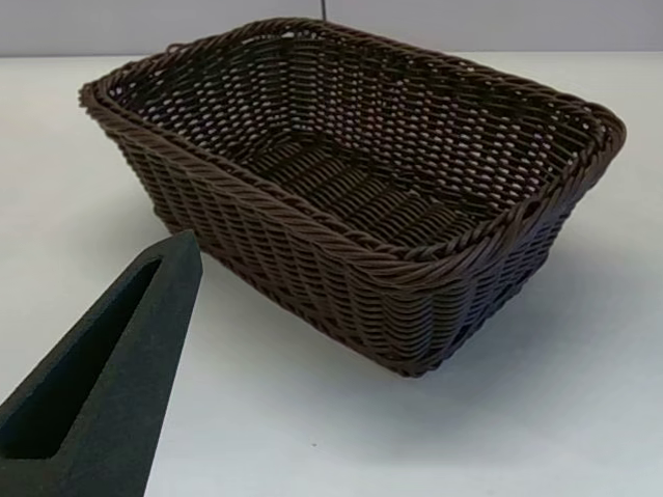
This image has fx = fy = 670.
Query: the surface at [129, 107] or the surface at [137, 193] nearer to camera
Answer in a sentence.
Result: Comparing the surface at [129, 107] with the surface at [137, 193], the nearer to the camera is the surface at [129, 107].
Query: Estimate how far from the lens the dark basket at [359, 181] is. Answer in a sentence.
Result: The range from the camera to the dark basket at [359, 181] is 503 mm.
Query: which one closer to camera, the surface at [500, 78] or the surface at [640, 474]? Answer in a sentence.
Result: In the comparison between the surface at [500, 78] and the surface at [640, 474], the closer to the camera is the surface at [640, 474].
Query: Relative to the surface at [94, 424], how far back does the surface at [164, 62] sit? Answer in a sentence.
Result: The additional distance from the camera to the surface at [164, 62], beyond the surface at [94, 424], is 393 mm.
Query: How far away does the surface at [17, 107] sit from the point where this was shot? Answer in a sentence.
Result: The photo places the surface at [17, 107] at a depth of 671 mm.
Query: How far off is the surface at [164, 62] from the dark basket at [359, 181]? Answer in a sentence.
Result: distance from the dark basket at [359, 181] to the surface at [164, 62] is roughly 158 mm
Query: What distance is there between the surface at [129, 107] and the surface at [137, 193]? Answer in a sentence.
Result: The vector from the surface at [129, 107] to the surface at [137, 193] has a length of 88 mm.
